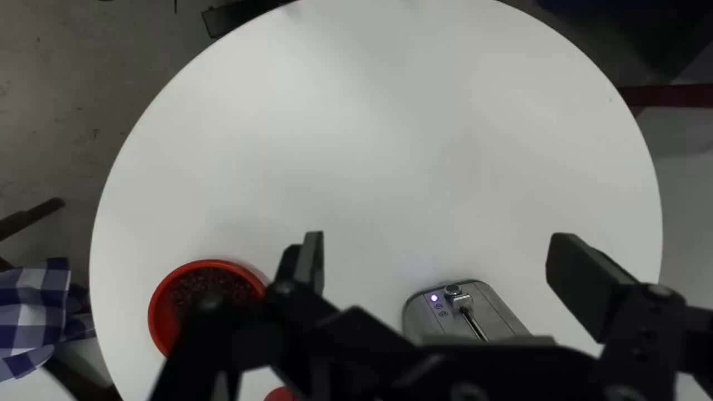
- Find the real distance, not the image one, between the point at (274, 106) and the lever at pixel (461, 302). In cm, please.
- About 37.3 cm
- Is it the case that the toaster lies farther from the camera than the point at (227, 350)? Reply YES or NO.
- YES
